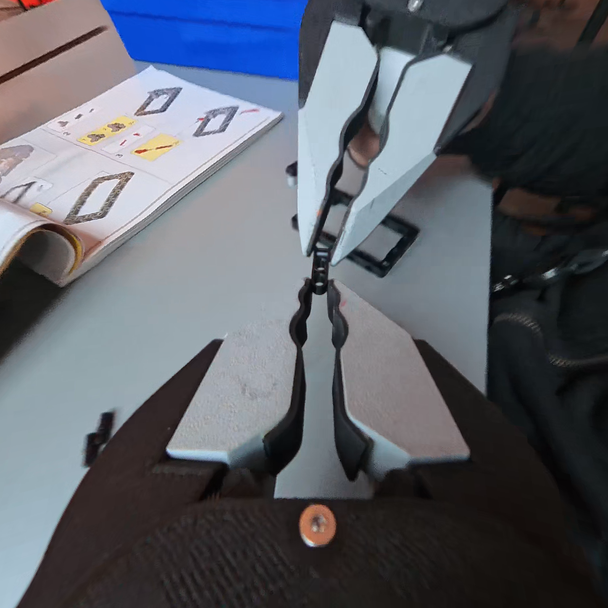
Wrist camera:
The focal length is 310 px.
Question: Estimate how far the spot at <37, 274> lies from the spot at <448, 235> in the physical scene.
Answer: Best guess: 309 mm.

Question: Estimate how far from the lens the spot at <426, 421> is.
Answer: That's 69 mm.

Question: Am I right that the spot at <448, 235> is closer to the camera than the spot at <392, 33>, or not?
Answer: No.

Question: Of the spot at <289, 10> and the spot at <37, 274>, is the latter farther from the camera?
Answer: No.

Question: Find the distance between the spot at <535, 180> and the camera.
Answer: It's roughly 259 mm from the lens.

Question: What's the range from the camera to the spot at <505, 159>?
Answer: Roughly 251 mm from the viewpoint.

